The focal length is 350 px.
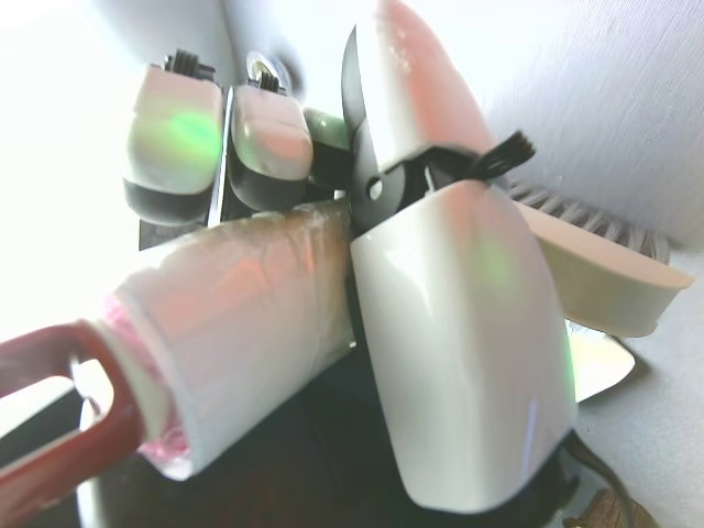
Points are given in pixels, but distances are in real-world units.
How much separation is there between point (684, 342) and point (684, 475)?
0.146m

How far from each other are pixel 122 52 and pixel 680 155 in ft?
1.354

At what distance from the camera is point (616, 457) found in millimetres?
282

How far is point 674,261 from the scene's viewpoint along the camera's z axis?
6.40 inches

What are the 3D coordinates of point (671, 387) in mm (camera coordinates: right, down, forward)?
(195, 64, 204)

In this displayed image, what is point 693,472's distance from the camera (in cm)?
23.4

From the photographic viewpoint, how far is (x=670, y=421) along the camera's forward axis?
22.2cm

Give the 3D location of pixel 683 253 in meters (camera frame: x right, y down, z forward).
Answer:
(0.157, -0.014, 0.158)

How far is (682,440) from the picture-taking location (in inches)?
8.80

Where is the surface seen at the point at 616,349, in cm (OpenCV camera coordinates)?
(16.1, 4.0, 20.9)

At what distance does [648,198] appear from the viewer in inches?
6.20

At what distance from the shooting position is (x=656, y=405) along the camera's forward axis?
0.221 meters

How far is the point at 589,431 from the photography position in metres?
0.282

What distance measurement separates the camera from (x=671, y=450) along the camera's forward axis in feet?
0.772
